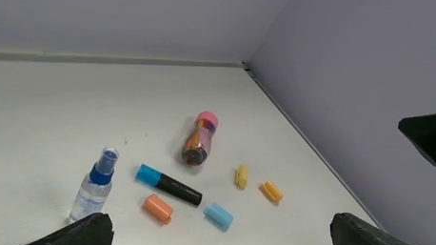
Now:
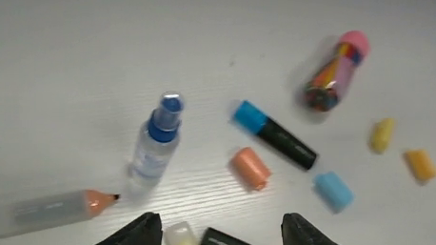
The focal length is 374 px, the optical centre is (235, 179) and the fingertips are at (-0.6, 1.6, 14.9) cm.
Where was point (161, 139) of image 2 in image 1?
[102, 182]
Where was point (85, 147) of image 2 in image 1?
[27, 210]
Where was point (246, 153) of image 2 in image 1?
[152, 198]
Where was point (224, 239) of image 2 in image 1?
out of view
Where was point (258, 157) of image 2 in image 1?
[161, 200]
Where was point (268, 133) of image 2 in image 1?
[164, 184]
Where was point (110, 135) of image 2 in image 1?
[46, 199]
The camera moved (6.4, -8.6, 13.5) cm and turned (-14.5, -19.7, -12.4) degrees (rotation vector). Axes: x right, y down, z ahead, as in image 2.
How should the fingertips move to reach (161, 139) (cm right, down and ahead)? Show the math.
In image 1: (102, 182)
Lens distortion: small
Corrected for the turn = (102, 182) rotated by (14.5, 19.7, 12.4) degrees = (246, 73)
Parallax in x = 246 − 161 = 85 px
Pixels from centre = 246 − 235 = 11 px
Depth = (focal length × move right − pixels from centre × move ahead) / parallax = (374 × 6.4 − 11 × 13.5) / 85 = (2393.6 − 148.5) / 85 = 2245.1 / 85 = 26.4 cm
Right of the camera = (x − centre x) × depth / focal length = (161 − 235) × 26.4 / 374 = -5.2 cm
Down from the camera = (y − centre y) × depth / focal length = (139 − 179) × 26.4 / 374 = -2.8 cm
Offset = (right, down, depth) − fingertips = (-5.2, -2.8, 26.4) − (-0.6, 1.6, 14.9) = (-4.6, -4.4, 11.5) cm
Would closing now pinch that exact spot? no
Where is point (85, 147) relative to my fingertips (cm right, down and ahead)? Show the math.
In image 1: (27, 210)
Lens distortion: small
Corrected for the turn = (27, 210) rotated by (14.5, 19.7, 12.4) degrees = (178, 88)
Parallax in x = 178 − 85 = 93 px
Pixels from centre = 178 − 235 = -57 px
Depth = (focal length × move right − pixels from centre × move ahead) / parallax = (374 × 6.4 − (-57) × 13.5) / 93 = (2393.6 − (-769.5)) / 93 = 3163.1 / 93 = 34.0 cm
Right of the camera = (x − centre x) × depth / focal length = (85 − 235) × 34.0 / 374 = -13.6 cm
Down from the camera = (y − centre y) × depth / focal length = (147 − 179) × 34.0 / 374 = -2.9 cm
Offset = (right, down, depth) − fingertips = (-13.6, -2.9, 34.0) − (-0.6, 1.6, 14.9) = (-13.0, -4.5, 19.1) cm
Would closing now pinch that exact spot? no
